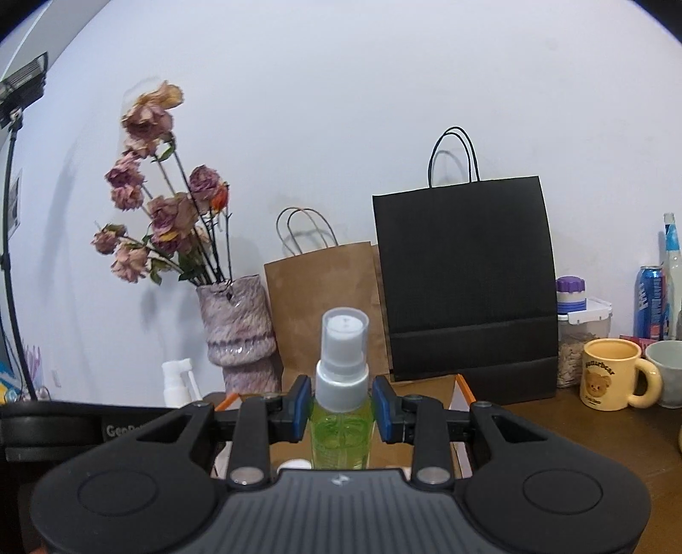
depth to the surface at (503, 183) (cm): 38.1
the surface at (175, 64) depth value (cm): 59.2
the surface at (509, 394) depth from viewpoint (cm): 41.5
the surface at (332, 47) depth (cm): 49.3
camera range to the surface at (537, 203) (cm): 36.7
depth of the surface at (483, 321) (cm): 41.7
